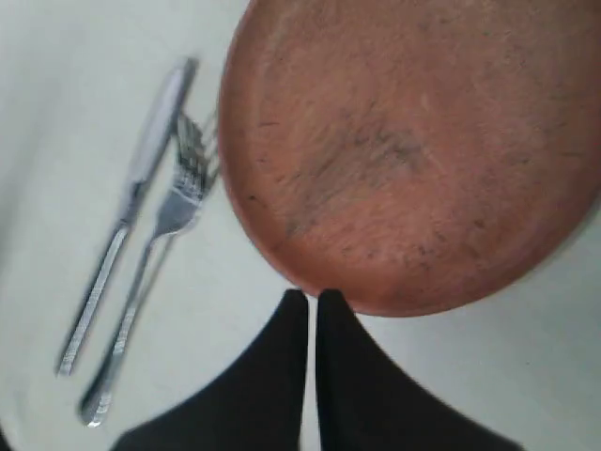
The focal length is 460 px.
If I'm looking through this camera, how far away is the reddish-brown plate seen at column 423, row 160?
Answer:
0.172 metres
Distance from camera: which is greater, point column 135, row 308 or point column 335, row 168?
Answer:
point column 135, row 308
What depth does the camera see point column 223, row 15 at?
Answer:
0.219 metres
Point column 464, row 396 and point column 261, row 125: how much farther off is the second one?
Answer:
0.037 metres
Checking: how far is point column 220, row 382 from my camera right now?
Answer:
0.073 metres
